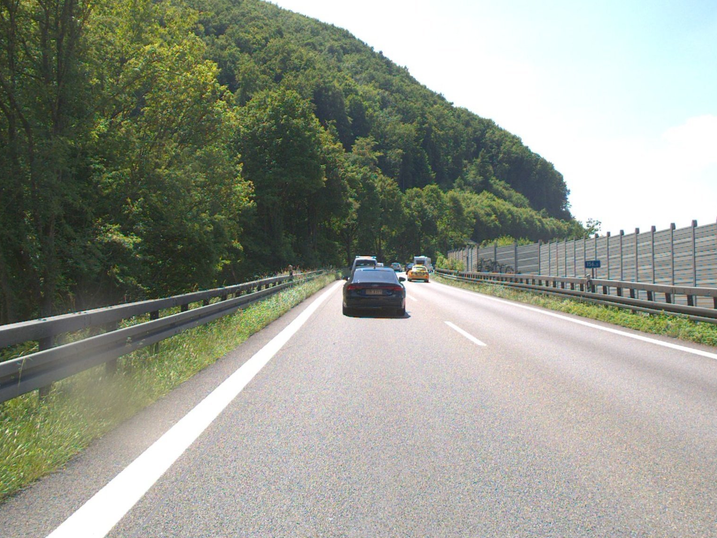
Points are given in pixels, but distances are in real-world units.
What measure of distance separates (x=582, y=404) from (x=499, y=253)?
5290 centimetres

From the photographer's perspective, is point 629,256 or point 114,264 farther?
point 629,256

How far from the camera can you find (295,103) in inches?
2882

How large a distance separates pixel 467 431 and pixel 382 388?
255cm

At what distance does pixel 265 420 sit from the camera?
758 centimetres

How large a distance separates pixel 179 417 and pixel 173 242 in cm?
1992

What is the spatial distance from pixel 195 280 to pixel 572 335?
49.9ft

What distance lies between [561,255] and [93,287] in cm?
3231

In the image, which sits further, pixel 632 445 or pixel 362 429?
pixel 362 429

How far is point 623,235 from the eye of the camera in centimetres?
3637

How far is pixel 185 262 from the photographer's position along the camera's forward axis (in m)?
26.7

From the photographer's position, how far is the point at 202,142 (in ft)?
100

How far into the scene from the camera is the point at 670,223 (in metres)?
30.6

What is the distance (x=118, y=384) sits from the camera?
25.5ft

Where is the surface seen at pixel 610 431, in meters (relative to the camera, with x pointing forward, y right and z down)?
(7.23, 2.42, 1.48)

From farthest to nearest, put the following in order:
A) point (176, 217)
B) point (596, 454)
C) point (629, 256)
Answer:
point (629, 256) > point (176, 217) > point (596, 454)

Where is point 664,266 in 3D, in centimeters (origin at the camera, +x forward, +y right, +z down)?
(3148, 1281, -9)

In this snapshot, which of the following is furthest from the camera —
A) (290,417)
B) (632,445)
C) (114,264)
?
(114,264)

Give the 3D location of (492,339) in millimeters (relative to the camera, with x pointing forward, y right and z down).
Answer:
(16142, 2865, 1428)

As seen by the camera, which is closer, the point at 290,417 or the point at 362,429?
the point at 362,429

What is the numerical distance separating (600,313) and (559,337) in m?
6.79

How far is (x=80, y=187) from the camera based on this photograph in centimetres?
2175

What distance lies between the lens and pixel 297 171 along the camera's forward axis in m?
69.0
